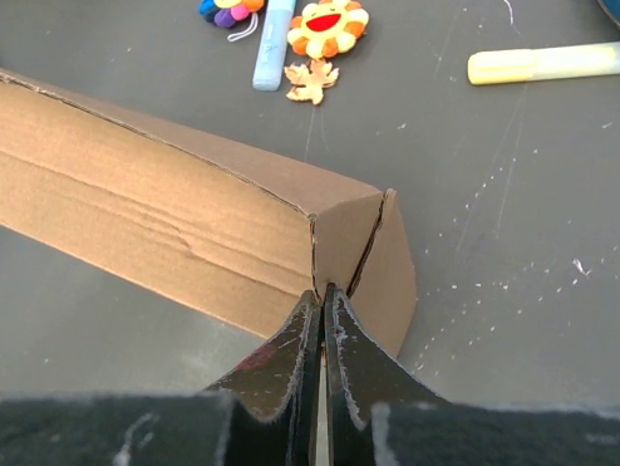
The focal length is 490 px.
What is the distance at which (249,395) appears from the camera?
0.245ft

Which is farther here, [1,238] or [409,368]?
[1,238]

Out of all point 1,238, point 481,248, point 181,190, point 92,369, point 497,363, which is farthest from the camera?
point 1,238

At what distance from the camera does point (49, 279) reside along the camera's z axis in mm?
414

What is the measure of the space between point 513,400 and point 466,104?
21.3 cm

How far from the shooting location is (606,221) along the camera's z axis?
315mm

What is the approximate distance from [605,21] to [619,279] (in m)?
0.199

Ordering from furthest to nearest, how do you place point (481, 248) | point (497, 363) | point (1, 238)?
point (1, 238) → point (481, 248) → point (497, 363)

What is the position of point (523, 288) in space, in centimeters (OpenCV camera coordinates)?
(14.1, 3.6, 31.6)

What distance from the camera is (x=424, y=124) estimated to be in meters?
0.370

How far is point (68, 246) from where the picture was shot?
0.690 feet

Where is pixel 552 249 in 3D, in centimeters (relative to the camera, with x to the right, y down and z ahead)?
(16.2, 1.1, 31.9)

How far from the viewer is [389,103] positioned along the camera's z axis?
0.384 m

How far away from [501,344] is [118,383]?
0.900 feet

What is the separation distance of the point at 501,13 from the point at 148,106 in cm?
30.9

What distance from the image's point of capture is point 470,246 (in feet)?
1.095

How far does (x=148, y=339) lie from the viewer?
37.5 centimetres

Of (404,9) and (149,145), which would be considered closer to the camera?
(149,145)

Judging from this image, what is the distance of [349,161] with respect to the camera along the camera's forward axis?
377mm

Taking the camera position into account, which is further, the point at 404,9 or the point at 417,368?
the point at 404,9

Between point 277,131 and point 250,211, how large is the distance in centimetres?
22.3

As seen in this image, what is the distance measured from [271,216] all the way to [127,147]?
0.228 ft

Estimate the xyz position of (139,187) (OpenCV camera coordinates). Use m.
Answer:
(-0.069, -0.018, 0.204)
